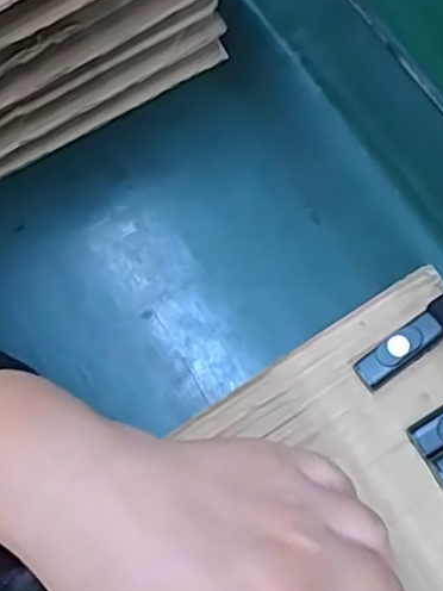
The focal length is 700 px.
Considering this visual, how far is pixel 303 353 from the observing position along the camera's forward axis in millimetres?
342

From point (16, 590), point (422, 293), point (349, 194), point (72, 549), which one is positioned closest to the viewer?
point (72, 549)

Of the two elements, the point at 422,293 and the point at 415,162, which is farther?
the point at 415,162

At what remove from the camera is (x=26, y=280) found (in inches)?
15.39

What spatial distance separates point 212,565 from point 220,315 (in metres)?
0.176

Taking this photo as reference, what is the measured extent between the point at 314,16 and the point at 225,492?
30.6 cm

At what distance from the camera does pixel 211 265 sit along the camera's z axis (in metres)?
0.386

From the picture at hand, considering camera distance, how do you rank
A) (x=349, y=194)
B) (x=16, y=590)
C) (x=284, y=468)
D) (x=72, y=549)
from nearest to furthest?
(x=72, y=549), (x=284, y=468), (x=16, y=590), (x=349, y=194)

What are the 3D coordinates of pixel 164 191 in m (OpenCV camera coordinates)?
(-0.032, -0.060, 0.397)

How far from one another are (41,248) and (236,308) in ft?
0.378

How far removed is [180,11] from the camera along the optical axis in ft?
1.208

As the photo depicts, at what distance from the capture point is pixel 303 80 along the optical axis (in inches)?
15.98

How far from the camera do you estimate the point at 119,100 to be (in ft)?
1.329

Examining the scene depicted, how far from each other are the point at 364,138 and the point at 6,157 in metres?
0.205

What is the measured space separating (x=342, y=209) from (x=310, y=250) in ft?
0.099

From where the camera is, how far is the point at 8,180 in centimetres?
41.1

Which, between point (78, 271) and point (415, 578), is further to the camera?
point (78, 271)

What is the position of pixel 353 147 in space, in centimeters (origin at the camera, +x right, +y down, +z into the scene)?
(7.6, -8.6, 39.3)

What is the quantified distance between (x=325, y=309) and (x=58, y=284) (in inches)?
5.79

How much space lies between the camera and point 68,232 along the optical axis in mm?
397

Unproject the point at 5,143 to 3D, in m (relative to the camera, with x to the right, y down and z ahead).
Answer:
(-0.119, -0.085, 0.388)

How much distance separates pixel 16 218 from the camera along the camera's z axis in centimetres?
39.8

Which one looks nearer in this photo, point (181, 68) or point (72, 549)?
point (72, 549)
